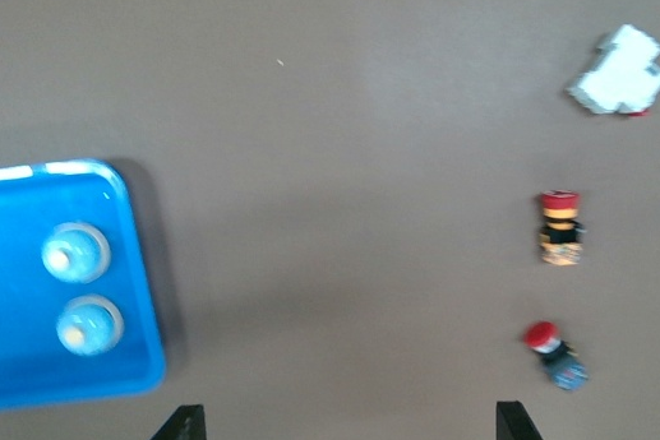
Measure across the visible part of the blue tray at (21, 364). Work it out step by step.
Actual size ~ 26.5 cm
Opposite edges: (43, 164), (70, 399)
Apparent size = sqrt((70 - 43)**2 + (399 - 164)**2) = 237 px
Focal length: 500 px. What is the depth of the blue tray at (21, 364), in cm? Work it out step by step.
Depth = focal length * actual size / apparent size = 500 * 26.5 / 237 = 55.9 cm
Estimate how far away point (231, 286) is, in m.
0.56
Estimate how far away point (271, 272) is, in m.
0.56
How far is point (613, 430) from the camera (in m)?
0.59
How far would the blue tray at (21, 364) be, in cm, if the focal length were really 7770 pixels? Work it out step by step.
Depth = focal length * actual size / apparent size = 7770 * 26.5 / 237 = 868.8 cm
